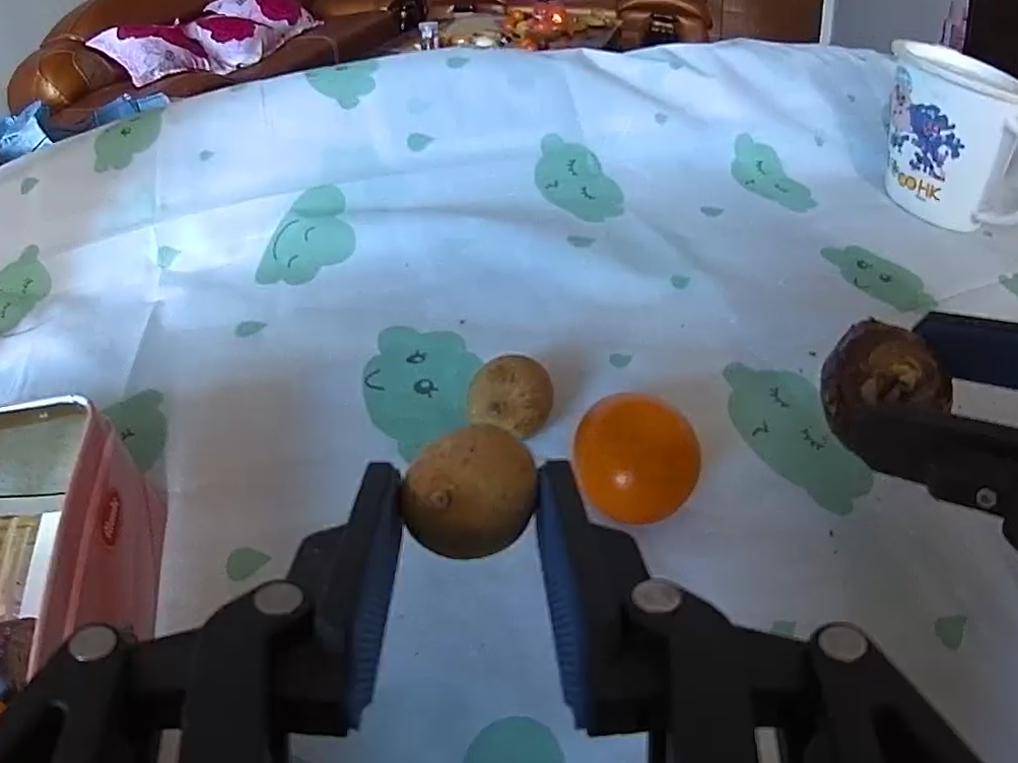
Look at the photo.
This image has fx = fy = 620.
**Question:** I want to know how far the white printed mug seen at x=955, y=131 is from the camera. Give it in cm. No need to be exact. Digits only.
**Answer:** 25

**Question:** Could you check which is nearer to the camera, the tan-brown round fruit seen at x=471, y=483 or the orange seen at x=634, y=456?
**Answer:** tan-brown round fruit

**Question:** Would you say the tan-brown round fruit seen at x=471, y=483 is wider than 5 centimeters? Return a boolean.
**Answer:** false

